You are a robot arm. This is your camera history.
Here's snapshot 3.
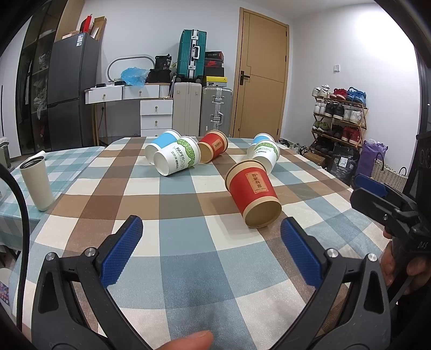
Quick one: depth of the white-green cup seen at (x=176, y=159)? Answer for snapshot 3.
12.9 inches
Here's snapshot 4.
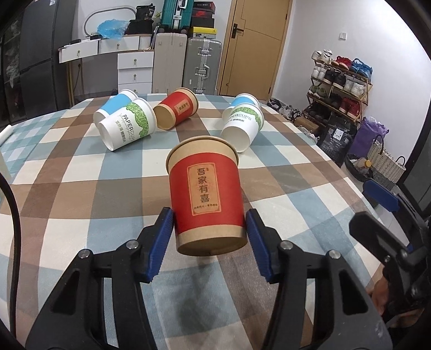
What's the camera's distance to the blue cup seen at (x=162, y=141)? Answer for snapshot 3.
14.9 inches
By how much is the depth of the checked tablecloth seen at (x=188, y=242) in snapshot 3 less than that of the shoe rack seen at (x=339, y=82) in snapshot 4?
38.7 inches
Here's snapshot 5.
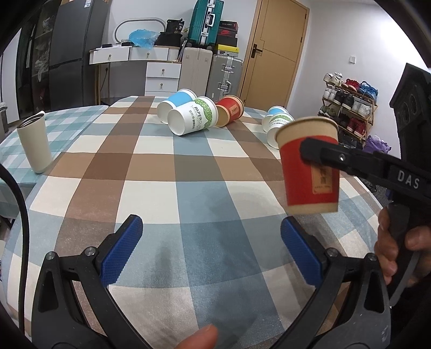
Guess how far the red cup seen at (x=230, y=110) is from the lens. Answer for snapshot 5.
14.7 inches
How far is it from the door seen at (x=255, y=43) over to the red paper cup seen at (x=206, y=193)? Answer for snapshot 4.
103.4 inches
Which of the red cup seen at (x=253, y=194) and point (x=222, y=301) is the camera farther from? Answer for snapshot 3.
the red cup seen at (x=253, y=194)
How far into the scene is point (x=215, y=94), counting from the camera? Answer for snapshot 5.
66.3 inches
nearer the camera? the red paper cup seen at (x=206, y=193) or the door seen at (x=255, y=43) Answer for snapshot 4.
the red paper cup
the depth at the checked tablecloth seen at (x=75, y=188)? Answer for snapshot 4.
6.9 inches
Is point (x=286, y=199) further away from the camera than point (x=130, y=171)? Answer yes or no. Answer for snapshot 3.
no
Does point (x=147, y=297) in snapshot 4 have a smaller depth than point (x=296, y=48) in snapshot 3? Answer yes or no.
yes
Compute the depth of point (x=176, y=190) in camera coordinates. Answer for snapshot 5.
7.7 inches
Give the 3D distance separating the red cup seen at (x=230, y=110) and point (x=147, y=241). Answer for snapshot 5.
13.1 inches
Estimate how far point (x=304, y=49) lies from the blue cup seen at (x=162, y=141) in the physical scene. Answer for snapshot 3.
115.8 inches
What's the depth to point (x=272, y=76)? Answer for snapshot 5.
86.3 inches
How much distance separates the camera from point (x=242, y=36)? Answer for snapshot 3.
74.4 inches
